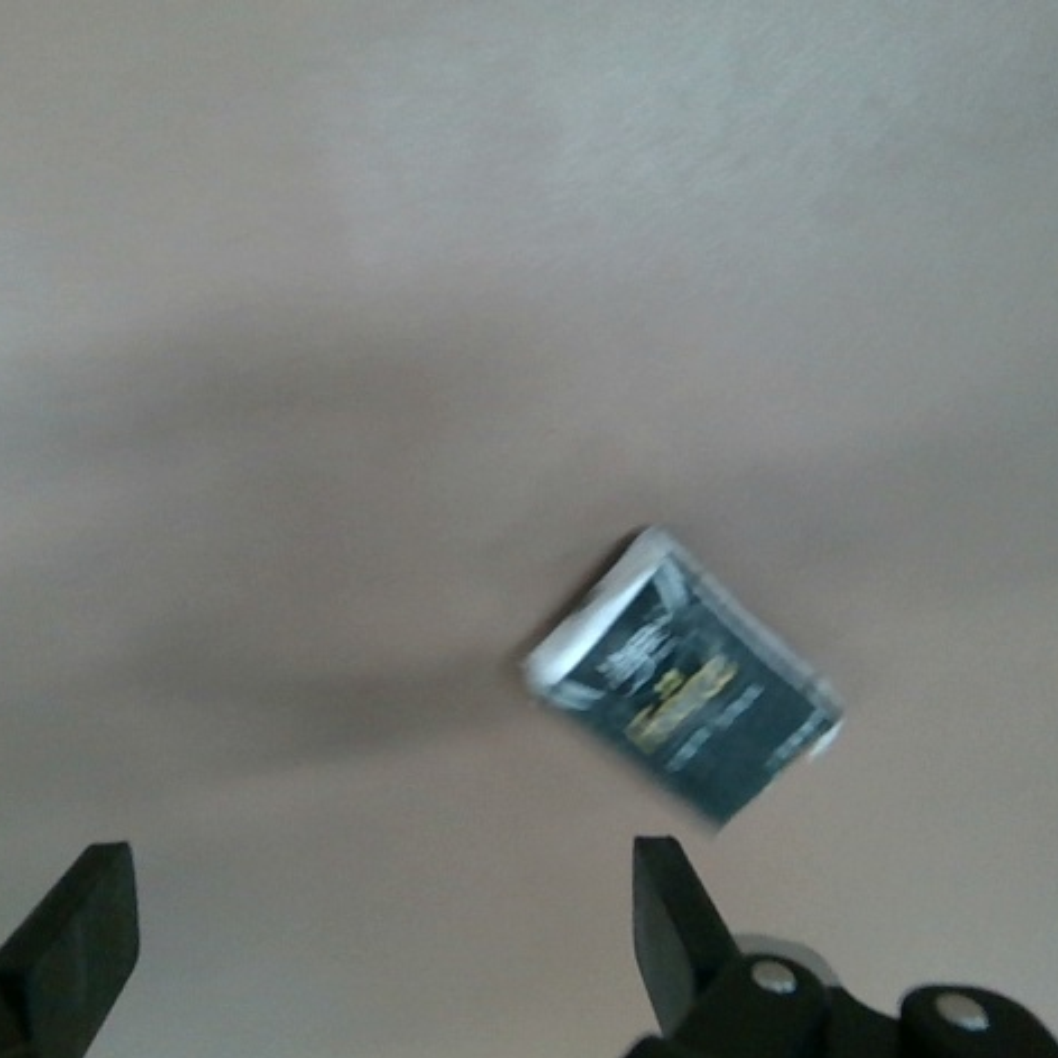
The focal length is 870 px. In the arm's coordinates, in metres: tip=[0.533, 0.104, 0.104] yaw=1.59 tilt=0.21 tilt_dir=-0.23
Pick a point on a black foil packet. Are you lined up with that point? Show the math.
Black foil packet: at (689, 707)
Going straight down, the gripper lands at: (421, 630)
Gap right in the image: about 0.080 m
Gap up in the image: about -0.018 m
Image right, in the arm's axes = (cos(yaw), sin(yaw)) = (cos(1.59), sin(1.59)) = (-0.019, 1.000)
Image up, in the arm's axes = (-sin(yaw), cos(yaw)) = (-1.000, -0.019)
Move = gap right * image right + gap up * image up = 0.080 * (-0.019, 1.000) + (-0.018) * (-1.000, -0.019) = (0.016, 0.080) m
New position = tip + move = (0.533, 0.104) + (0.016, 0.080) = (0.549, 0.184) m
Length of the move = sqrt(0.016^2 + 0.080^2) = 0.082 m
Lined up (within 0.02 m)? 0.082 >= 0.02, so no
